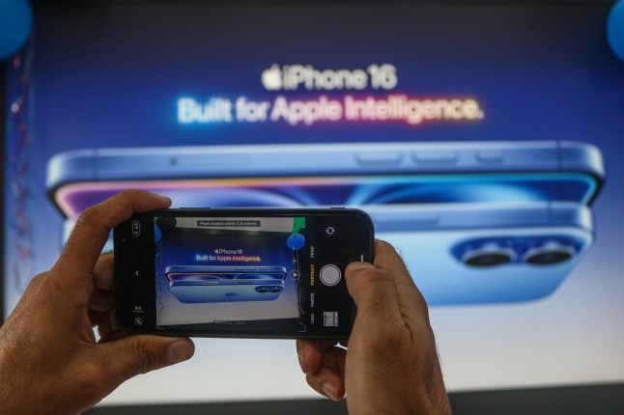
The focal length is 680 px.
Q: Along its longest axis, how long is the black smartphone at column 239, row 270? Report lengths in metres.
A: 0.146m
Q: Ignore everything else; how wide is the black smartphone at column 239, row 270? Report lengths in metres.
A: 0.072m
